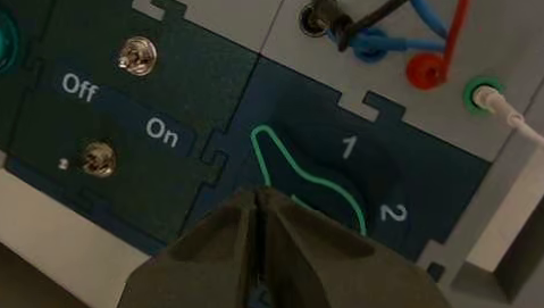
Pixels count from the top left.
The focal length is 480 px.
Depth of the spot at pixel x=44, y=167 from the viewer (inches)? about 9.0 in
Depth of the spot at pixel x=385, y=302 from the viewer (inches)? about 3.0 in
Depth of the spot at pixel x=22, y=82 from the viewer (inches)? about 8.7 in
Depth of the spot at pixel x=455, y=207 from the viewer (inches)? about 7.7 in
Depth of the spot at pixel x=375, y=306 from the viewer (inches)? about 3.0 in
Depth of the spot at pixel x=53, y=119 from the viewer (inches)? about 8.8 in
